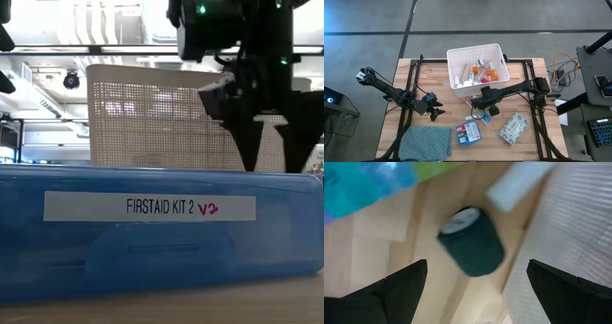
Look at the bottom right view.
Measured only along the gripper's pointing direction, how far away from the fingertips is the dark green roll located at column 472, row 247? A rough figure will do.

17 mm.

Tell me the sideways distance I'd have to cover to line up with the dark green roll located at column 472, row 247. A rough figure will do.

Left by 6 mm.

Seen from my wrist camera, is the dark green roll located at column 472, row 247 above or below my line, and how far? A rough figure will do.

Up by 9 mm.

